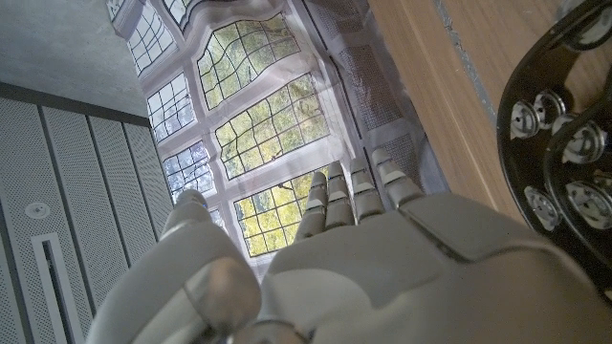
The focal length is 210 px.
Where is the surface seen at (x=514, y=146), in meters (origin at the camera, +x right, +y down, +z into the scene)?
(0.212, -0.028, 0.211)

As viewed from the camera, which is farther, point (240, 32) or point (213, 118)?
point (213, 118)

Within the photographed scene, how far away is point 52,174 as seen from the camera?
1.073 meters

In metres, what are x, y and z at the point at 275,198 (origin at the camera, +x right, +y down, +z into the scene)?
(-0.073, 0.054, 0.608)

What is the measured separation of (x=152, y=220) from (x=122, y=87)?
0.792m

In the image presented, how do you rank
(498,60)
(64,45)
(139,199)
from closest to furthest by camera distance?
(498,60)
(64,45)
(139,199)

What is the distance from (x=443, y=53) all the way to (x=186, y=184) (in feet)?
2.545

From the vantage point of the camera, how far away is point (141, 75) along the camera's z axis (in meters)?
0.821

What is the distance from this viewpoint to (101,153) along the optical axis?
1297 mm

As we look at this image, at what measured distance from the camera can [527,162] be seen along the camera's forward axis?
210mm

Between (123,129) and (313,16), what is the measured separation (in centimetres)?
154.0

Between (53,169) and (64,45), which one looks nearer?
(64,45)

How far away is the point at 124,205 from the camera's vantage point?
1.316 meters

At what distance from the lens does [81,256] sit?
1.069 meters

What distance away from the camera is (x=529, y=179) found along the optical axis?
21.3 centimetres

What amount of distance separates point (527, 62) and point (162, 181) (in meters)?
1.858

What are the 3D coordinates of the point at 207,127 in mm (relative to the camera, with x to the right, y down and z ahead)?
(-307, -151, 699)

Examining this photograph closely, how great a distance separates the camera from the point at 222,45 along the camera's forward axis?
0.620m

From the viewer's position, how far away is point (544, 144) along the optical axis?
0.190 metres

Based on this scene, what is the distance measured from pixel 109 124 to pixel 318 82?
5.105 feet

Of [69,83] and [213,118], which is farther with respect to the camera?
[69,83]

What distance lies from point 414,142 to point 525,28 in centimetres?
35.5

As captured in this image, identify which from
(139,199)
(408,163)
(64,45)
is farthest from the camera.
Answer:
(139,199)
